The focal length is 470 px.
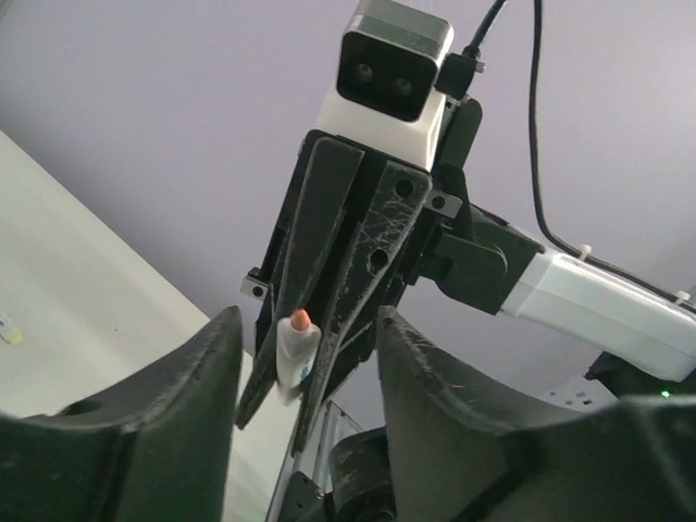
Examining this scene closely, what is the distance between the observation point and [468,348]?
728 mm

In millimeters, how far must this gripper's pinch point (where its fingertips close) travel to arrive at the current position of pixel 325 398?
71

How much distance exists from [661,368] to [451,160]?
0.810 ft

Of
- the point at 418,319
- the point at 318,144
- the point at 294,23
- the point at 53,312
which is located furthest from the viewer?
the point at 418,319

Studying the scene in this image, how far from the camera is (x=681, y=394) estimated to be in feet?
1.259

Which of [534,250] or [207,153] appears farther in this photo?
[207,153]

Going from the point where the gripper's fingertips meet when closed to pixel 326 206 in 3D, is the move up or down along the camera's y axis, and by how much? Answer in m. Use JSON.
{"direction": "up", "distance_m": 0.042}

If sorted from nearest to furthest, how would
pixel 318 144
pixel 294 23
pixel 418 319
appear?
pixel 318 144 → pixel 294 23 → pixel 418 319

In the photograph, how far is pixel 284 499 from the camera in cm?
49.6

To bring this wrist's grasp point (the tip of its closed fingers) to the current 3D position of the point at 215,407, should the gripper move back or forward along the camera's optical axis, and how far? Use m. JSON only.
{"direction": "back", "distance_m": 0.046}

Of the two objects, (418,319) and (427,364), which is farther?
(418,319)

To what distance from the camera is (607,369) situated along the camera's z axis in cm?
42.5

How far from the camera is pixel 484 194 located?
0.679 metres

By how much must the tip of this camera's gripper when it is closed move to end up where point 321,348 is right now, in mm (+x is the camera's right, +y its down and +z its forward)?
(2, 16, 33)

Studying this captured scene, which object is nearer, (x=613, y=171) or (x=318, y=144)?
(x=318, y=144)

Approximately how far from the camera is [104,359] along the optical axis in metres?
0.455

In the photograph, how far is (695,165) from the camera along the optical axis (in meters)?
0.666

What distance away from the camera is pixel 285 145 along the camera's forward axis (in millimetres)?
673

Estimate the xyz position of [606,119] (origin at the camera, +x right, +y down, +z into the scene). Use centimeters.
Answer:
(34.9, -19.2, 65.6)

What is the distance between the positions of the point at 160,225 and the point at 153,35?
0.273 meters

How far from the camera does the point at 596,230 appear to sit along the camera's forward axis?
0.689m

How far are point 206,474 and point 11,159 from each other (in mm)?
679

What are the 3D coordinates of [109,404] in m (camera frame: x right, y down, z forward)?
(-0.038, 0.023, 0.072)

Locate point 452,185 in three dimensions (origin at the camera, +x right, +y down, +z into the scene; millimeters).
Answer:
(65, -47, 296)

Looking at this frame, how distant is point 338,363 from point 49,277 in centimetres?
41.2

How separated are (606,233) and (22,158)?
83.1 centimetres

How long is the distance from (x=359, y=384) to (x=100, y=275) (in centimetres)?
41.9
